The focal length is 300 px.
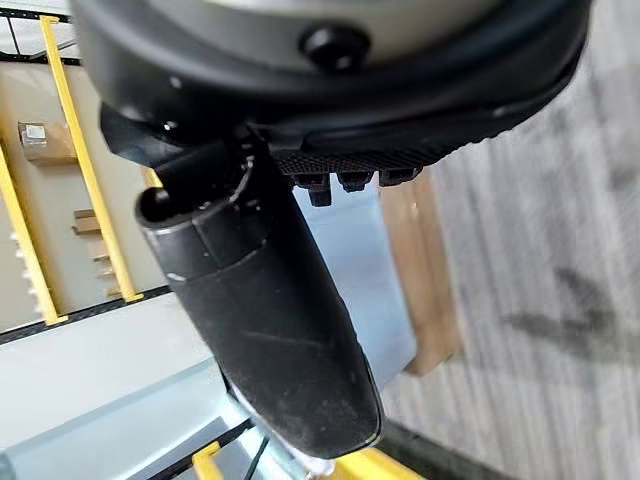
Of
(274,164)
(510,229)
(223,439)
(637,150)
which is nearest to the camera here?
(274,164)

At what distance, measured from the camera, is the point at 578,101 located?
479mm

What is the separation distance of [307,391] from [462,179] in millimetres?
689

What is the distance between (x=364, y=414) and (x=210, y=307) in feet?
0.177

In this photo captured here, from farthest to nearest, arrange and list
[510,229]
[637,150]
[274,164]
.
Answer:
[510,229]
[637,150]
[274,164]

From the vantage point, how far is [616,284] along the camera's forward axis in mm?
501

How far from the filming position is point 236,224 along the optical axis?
6.1cm

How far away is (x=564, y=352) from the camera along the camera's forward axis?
59.1cm

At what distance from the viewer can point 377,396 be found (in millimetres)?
98

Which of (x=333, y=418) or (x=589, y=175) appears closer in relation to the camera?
(x=333, y=418)

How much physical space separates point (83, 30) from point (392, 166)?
0.206ft

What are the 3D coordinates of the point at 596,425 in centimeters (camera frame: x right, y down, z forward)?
(53.5, 34.4, 57.4)

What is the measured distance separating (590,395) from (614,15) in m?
0.642

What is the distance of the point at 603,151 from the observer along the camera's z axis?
467 mm

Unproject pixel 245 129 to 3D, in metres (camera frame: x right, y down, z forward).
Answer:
(-0.014, -0.022, 0.056)

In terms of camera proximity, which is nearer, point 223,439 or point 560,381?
point 560,381

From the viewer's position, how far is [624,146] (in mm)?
444

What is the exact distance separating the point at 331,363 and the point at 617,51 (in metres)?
0.636

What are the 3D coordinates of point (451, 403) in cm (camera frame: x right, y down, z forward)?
(37.0, 43.8, 85.1)

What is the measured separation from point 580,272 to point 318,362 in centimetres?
65.2

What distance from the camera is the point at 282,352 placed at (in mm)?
73

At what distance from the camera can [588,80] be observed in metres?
0.462

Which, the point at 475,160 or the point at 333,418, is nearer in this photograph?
the point at 333,418
